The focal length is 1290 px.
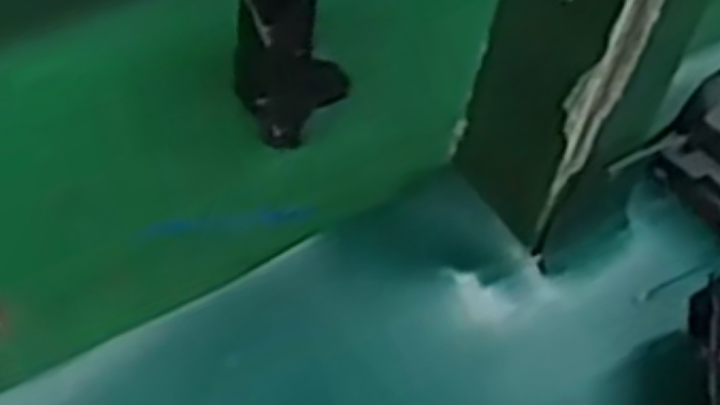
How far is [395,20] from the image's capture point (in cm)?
55.8

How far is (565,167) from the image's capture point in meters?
0.386

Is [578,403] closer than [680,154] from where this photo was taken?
Yes

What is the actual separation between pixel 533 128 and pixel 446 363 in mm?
74

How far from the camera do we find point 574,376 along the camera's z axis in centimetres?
40.1

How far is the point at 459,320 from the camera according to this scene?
40.3cm

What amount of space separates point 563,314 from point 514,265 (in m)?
0.021

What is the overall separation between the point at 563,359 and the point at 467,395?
0.034 m

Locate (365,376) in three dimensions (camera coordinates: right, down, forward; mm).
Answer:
(1, 51, 385)

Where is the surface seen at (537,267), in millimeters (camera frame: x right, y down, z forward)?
(55, 20, 415)

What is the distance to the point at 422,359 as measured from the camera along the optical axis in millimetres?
392

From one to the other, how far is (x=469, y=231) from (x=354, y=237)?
0.122 feet

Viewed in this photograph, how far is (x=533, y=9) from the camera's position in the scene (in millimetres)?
368

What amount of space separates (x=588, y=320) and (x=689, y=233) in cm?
5.3

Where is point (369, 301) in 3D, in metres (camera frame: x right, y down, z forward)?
(0.003, 0.030, 0.399)

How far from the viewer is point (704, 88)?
1.468 ft

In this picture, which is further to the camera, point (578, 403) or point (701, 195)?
point (701, 195)

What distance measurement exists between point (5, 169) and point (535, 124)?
17.3 cm

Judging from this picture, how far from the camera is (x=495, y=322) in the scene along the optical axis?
0.405 meters

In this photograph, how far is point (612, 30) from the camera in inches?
13.80
